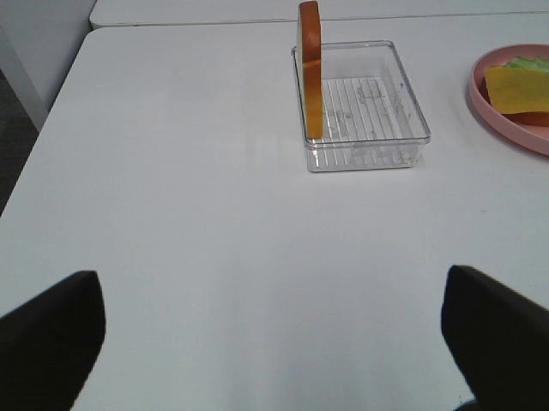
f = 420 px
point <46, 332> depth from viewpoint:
9.4 cm
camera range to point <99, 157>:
50.2 cm
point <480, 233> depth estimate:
42.3 cm
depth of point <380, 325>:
36.3 cm
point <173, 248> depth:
41.8 cm
